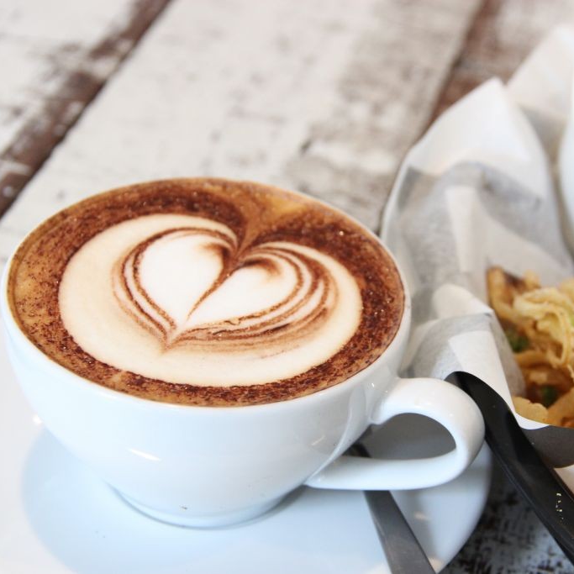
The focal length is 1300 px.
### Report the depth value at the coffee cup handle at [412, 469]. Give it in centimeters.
About 33.5 cm

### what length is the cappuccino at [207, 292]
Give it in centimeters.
About 10.2 cm

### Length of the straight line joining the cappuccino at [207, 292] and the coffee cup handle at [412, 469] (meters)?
About 0.070 m

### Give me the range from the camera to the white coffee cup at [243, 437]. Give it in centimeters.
About 30.5 cm

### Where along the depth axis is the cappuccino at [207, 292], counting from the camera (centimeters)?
About 33.7 cm

